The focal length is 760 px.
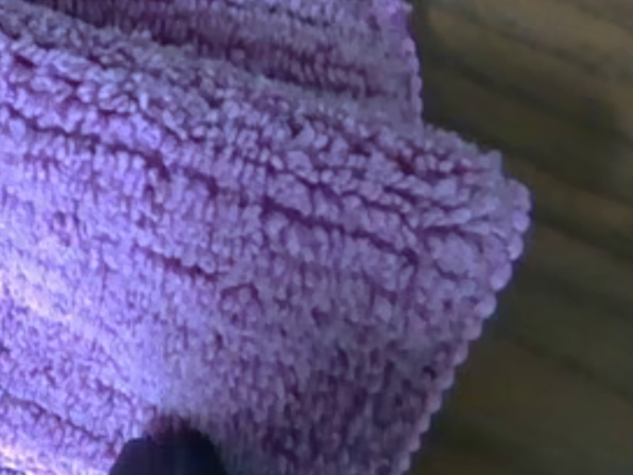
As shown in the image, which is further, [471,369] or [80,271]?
[471,369]

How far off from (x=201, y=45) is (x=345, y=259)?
0.04m

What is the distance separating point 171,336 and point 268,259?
1.5 cm

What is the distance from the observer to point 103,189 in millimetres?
83

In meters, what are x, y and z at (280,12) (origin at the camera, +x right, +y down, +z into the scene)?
(-0.005, -0.029, 0.098)

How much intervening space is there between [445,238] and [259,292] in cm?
2.1

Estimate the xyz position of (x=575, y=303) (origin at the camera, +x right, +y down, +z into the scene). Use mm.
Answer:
(33, 9, 109)

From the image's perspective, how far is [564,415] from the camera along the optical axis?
111 millimetres

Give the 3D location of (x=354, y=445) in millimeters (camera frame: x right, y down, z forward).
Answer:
(4, 24, 91)

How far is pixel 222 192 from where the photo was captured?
0.08 meters

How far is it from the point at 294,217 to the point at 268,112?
1.2 centimetres

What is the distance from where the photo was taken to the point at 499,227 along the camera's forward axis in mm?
85

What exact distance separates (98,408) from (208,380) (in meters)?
0.02

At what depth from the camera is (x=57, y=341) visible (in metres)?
0.09

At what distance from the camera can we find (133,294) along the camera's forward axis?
0.287 ft

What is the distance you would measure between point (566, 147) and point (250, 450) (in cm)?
5.7

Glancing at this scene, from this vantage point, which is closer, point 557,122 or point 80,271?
point 80,271

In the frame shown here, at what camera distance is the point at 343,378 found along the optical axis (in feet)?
0.29

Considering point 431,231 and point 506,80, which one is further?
point 506,80

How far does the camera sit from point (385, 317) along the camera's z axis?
88 mm

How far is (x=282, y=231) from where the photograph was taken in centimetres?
8.5
